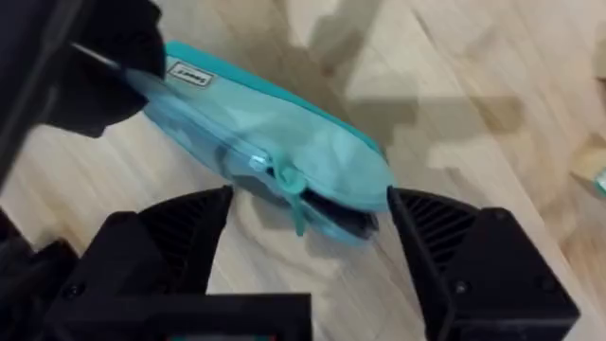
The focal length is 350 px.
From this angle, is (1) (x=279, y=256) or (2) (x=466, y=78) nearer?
(2) (x=466, y=78)

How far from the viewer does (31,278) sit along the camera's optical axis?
0.335 m

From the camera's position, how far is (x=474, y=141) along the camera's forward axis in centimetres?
29.4

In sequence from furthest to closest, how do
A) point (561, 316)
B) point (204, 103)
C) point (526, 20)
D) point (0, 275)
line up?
1. point (0, 275)
2. point (526, 20)
3. point (204, 103)
4. point (561, 316)

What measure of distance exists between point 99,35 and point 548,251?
1.227 feet

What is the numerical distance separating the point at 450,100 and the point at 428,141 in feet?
0.124

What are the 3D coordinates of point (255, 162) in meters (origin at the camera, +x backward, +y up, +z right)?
(-0.218, 0.002, -0.033)

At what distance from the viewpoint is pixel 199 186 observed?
334 millimetres

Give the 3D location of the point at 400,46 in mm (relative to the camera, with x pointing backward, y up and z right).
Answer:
(-288, 99, 77)

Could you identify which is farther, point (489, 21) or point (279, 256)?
point (279, 256)

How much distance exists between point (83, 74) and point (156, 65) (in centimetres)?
4.8

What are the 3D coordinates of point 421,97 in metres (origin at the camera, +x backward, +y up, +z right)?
(-0.293, 0.058, 0.097)

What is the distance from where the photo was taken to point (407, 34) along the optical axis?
0.937ft

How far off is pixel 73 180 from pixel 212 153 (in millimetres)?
200

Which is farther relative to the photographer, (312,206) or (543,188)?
(543,188)

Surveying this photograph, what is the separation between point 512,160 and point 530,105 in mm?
47

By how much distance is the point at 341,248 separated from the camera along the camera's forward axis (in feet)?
1.071

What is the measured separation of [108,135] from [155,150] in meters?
0.050

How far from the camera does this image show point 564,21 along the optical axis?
0.884 feet

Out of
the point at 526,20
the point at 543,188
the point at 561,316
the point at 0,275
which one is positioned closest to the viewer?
the point at 561,316

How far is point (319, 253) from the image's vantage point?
0.330 metres

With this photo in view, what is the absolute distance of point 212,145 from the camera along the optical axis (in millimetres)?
236

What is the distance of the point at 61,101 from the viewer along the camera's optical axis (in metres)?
0.179
